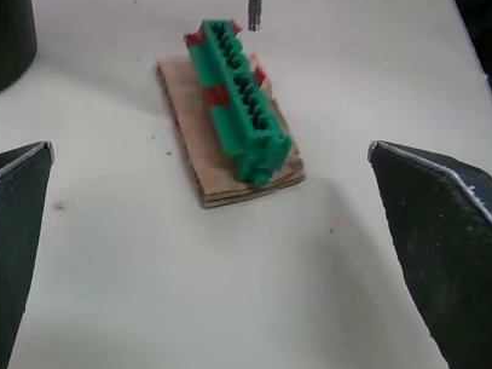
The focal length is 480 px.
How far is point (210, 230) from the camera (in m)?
0.109
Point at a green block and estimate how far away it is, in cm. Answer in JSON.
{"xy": [254, 138], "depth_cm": 10.1}
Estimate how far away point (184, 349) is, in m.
0.090
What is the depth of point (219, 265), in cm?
10.3
